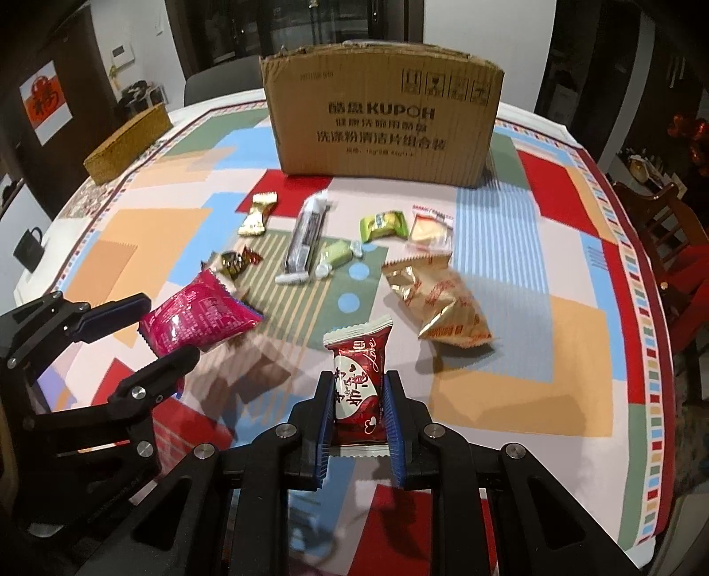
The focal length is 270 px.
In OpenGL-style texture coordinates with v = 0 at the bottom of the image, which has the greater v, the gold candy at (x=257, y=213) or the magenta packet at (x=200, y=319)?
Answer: the gold candy
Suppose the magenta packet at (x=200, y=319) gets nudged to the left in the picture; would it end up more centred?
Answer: no
